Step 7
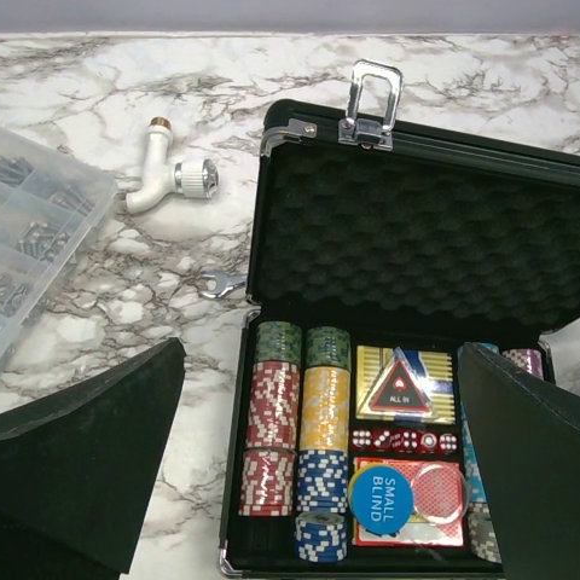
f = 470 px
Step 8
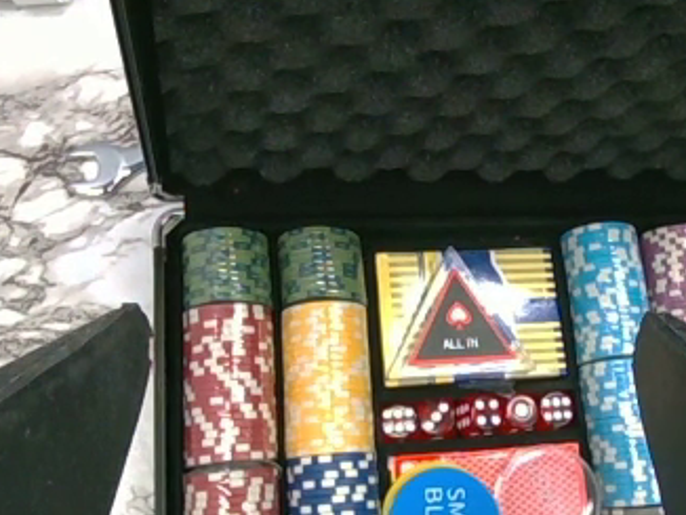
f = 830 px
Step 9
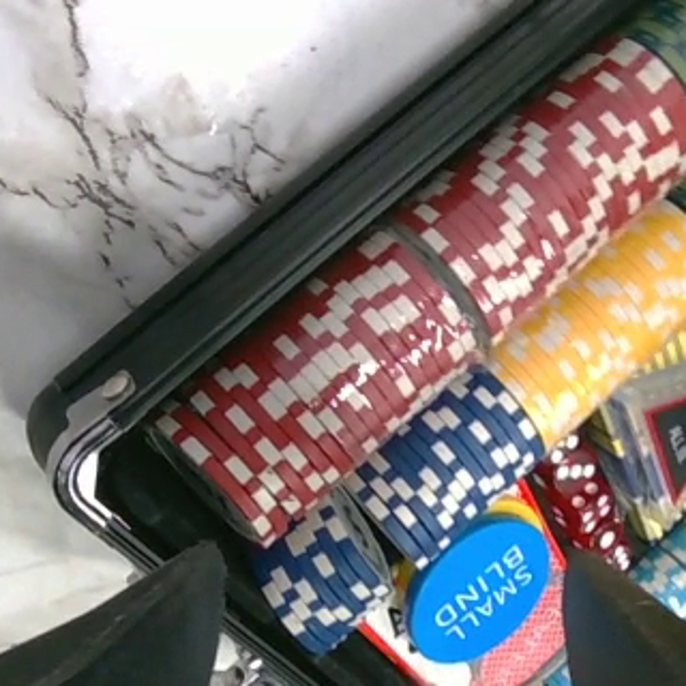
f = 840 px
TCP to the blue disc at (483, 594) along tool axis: 4.8 centimetres.
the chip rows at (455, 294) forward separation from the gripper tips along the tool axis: 6.0 centimetres.
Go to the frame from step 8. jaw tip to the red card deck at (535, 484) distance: 25.9 centimetres.
